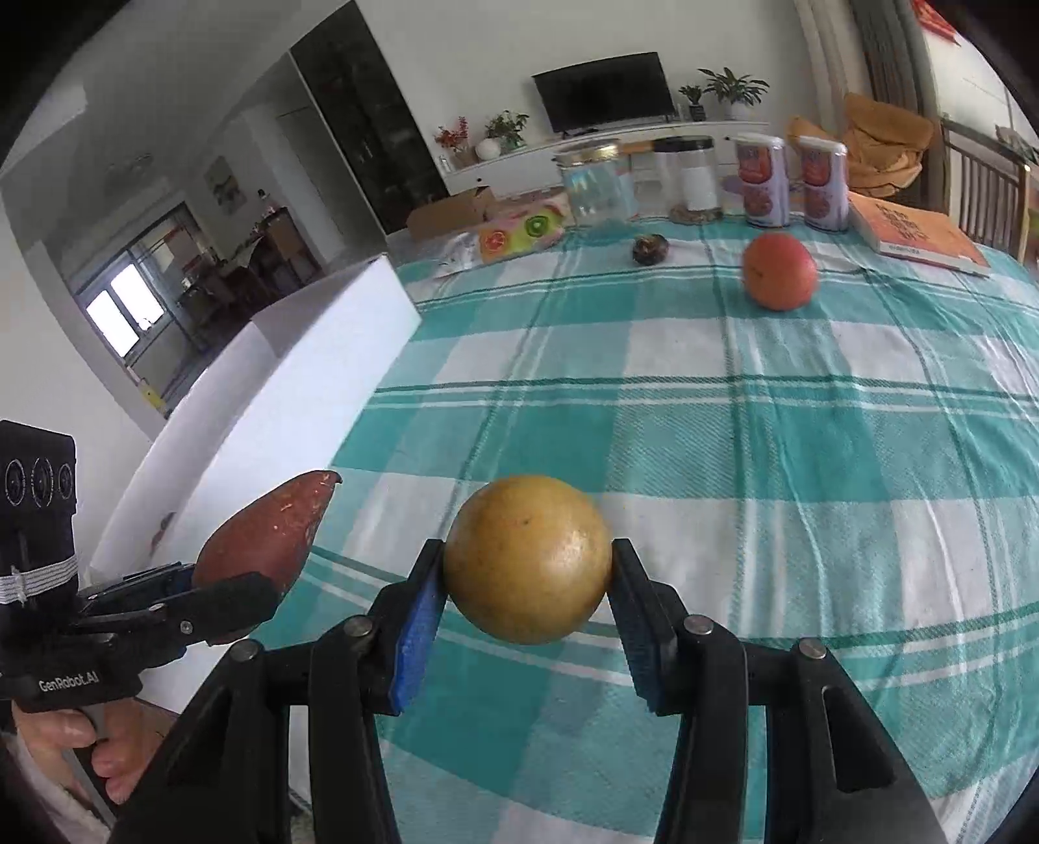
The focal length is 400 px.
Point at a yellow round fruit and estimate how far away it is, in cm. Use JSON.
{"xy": [528, 558], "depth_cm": 8.8}
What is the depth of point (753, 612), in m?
0.155
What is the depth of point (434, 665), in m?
0.191
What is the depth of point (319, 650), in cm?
6.6
